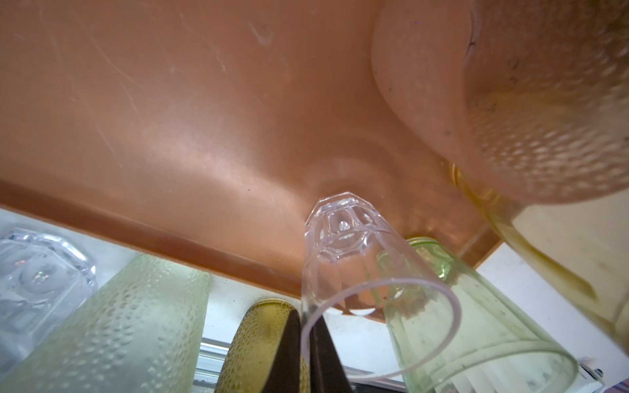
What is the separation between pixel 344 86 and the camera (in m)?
0.11

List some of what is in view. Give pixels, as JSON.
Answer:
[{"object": "small clear faceted tumbler", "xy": [343, 238]}]

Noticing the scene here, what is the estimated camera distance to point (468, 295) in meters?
0.11

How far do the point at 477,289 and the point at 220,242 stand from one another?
0.502ft

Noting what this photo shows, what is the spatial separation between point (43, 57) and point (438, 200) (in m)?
0.22

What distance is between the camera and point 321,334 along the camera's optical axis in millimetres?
76

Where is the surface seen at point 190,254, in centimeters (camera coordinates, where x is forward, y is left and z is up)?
(14.9, 7.5, -3.7)

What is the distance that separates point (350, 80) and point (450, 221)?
11.6 cm

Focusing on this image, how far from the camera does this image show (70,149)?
0.12 m

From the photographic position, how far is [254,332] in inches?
6.12

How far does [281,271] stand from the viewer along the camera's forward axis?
6.52 inches

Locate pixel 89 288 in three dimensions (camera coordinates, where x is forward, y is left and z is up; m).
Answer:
(0.161, 0.155, -0.063)

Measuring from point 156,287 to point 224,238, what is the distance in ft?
0.14

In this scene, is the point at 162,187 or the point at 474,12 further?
the point at 162,187

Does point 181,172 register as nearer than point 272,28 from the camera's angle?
No

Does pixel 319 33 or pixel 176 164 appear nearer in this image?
pixel 319 33

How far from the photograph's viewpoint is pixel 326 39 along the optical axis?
0.336ft

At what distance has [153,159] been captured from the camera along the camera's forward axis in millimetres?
123
